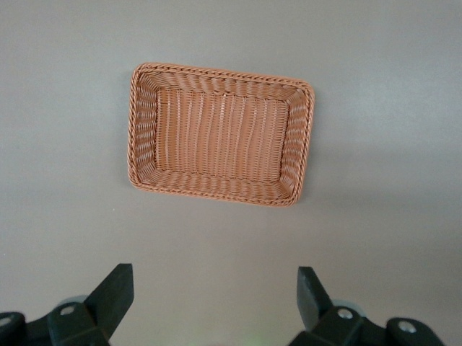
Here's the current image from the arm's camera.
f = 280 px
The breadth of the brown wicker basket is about 24 cm.
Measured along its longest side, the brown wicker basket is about 34 cm.
